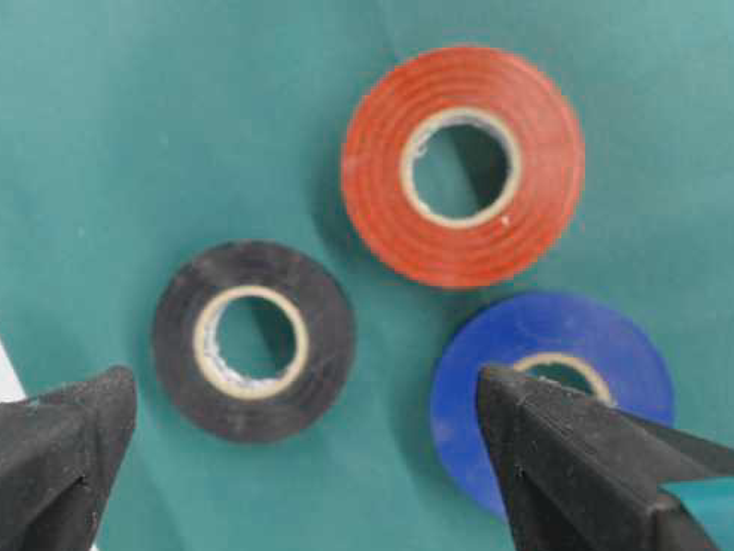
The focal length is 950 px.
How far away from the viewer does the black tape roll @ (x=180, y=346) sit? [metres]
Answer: 0.319 metres
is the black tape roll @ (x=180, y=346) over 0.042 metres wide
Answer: yes
